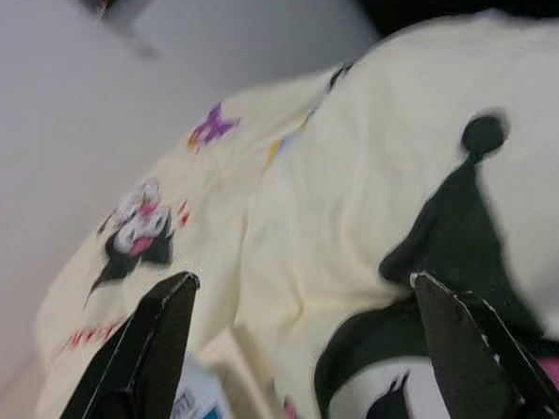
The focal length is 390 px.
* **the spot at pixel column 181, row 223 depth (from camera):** 625 millimeters
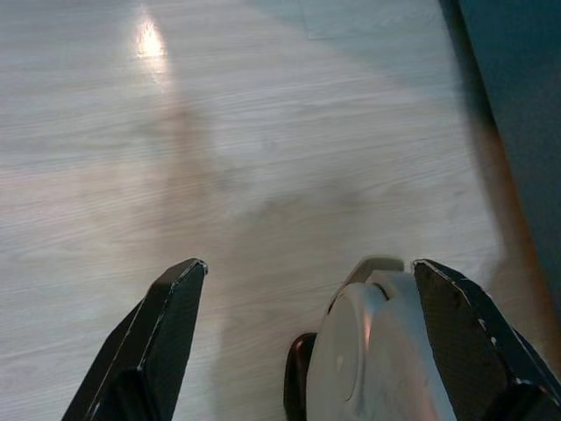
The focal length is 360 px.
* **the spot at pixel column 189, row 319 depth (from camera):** 95 millimeters
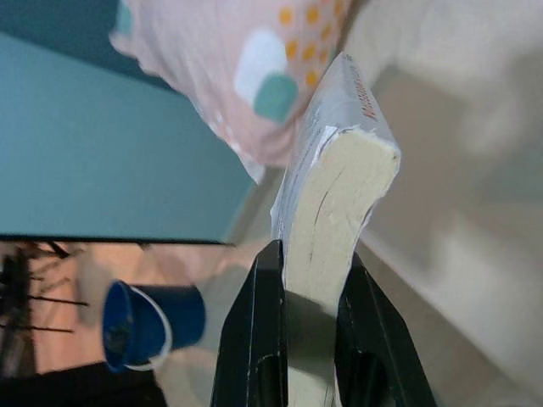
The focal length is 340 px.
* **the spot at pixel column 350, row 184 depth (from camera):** 68 millimeters
